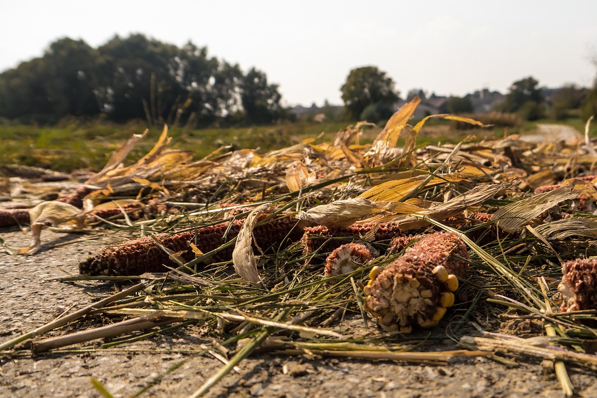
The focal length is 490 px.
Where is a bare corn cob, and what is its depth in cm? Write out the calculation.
Position in the image: (180, 244)
Endpoints: (79, 268), (294, 224)
Apparent size = sqrt((294 - 79)^2 + (268 - 224)^2) = 219 px
True size: about 17.0 cm
Distance from the camera = focal length * true size / apparent size = 490 * 17.0 / 219 = 38.0 cm
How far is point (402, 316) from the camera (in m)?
0.32
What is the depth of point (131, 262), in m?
0.38
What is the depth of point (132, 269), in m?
0.38
